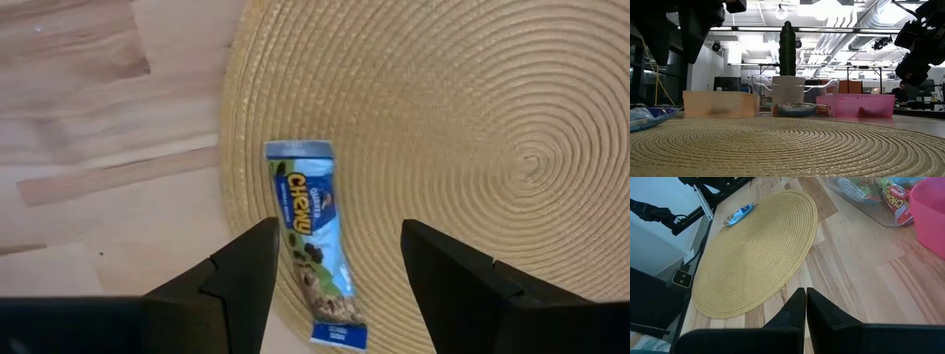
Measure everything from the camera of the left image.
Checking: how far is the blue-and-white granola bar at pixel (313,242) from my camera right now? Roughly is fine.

About 0.19 metres from the camera.

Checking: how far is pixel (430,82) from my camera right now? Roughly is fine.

About 0.18 metres from the camera.

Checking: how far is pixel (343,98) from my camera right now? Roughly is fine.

About 0.18 metres from the camera.

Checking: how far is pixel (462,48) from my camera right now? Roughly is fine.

About 0.17 metres from the camera.

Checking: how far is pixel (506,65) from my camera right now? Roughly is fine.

About 0.18 metres from the camera.

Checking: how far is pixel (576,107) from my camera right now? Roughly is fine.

About 0.19 metres from the camera.

